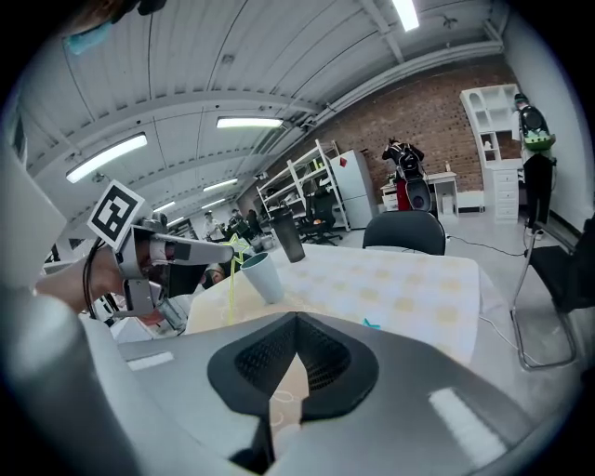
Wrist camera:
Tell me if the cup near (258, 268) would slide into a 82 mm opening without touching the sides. yes
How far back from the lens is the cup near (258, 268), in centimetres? about 30.5 cm
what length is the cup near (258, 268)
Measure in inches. about 5.3 in
